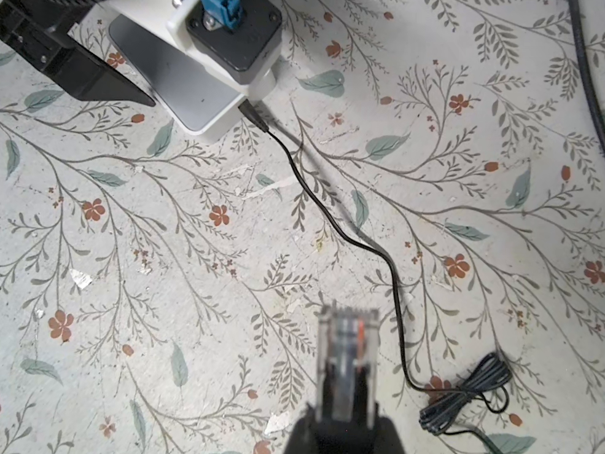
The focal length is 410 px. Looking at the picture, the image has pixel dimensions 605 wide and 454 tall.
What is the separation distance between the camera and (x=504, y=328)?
10.18 inches

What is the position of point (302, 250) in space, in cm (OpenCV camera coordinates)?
(0.1, 1.4, 28.1)

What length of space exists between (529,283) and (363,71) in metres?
0.177

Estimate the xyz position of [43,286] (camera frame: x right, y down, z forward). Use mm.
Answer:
(-172, 36, 302)

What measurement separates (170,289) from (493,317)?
0.700 ft

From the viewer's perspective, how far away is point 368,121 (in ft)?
0.935

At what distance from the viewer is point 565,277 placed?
0.841 ft

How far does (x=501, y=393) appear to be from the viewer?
0.835 ft

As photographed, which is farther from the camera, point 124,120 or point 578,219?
point 124,120

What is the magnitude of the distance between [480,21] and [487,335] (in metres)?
0.207

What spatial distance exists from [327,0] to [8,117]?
24.4cm

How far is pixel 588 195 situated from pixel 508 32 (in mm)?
122

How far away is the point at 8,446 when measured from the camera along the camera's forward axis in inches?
11.53

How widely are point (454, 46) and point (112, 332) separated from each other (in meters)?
0.298

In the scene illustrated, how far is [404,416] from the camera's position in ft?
0.858

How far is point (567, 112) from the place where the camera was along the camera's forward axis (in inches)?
10.51

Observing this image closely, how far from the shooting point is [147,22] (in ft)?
0.617

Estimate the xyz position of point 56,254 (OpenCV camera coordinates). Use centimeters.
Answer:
(-16.5, 1.6, 30.4)

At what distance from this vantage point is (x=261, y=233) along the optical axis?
0.286 metres

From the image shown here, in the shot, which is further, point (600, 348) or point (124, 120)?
point (124, 120)

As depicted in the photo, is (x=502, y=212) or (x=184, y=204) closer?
(x=502, y=212)
